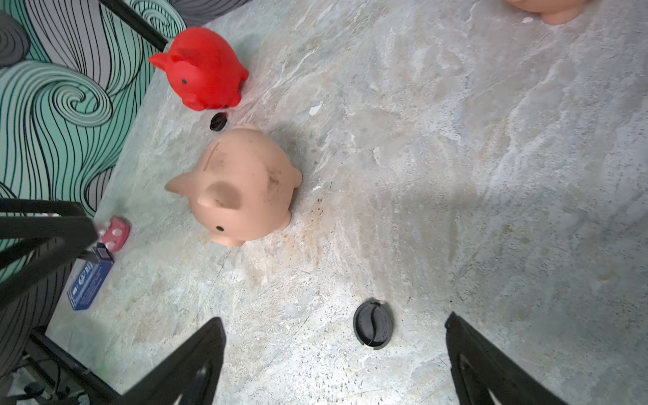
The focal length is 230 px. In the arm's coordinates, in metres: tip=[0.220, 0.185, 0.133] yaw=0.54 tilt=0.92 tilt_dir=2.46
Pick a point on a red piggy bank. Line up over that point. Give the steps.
Red piggy bank: pixel (201, 65)
Spot straight below the gripper: (390, 313)
Error right in the image ≈ -0.227 m
Error up in the image ≈ 0.302 m
Image right, in the arm's axes = (cos(yaw), sin(yaw)) = (cos(0.54), sin(0.54)) = (0.858, 0.514)
Image up, in the arm's axes = (-sin(yaw), cos(yaw)) = (-0.514, 0.858)
Move = error right × image right + error up × image up = -0.227 × (0.858, 0.514) + 0.302 × (-0.514, 0.858) = (-0.350, 0.142) m
Target = tip + move = (0.220, 0.185) + (-0.350, 0.142) = (-0.130, 0.327) m
Length of the move = √((-0.350)² + 0.142²) = 0.378 m
Lined up already (within 0.02 m)? 0.378 ≥ 0.02, so no
